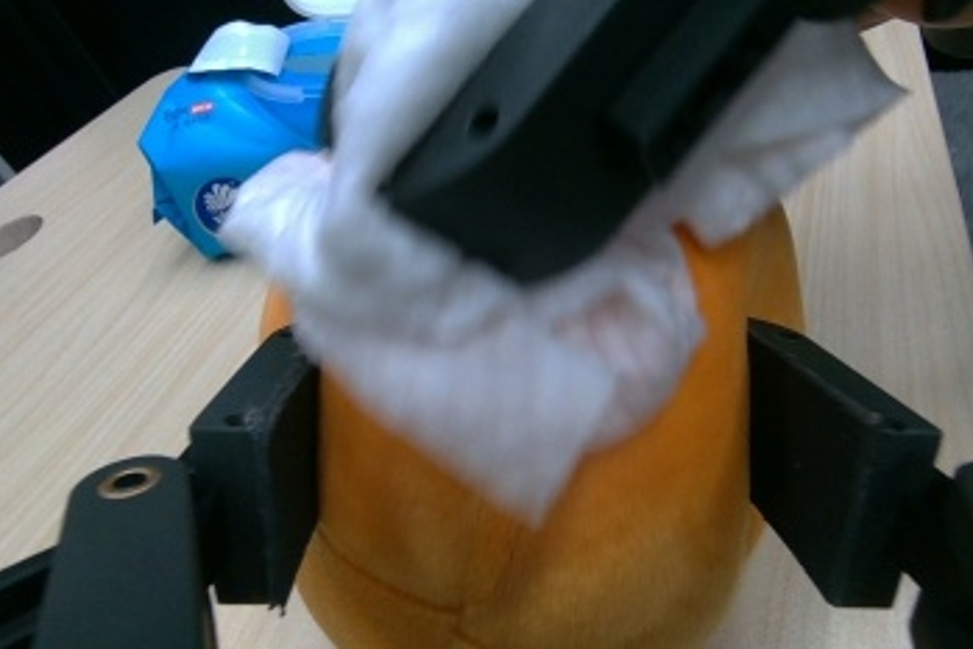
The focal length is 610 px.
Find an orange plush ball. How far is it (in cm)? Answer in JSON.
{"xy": [430, 572], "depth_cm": 8.5}
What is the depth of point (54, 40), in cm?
141.5
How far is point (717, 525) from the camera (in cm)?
7.6
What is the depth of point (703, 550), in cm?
7.6
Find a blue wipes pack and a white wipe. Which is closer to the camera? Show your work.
Blue wipes pack: at (235, 112), depth ≈ 27.3 cm
White wipe: at (522, 377), depth ≈ 7.3 cm
Compare the depths: 7.3 < 27.3
Answer: white wipe
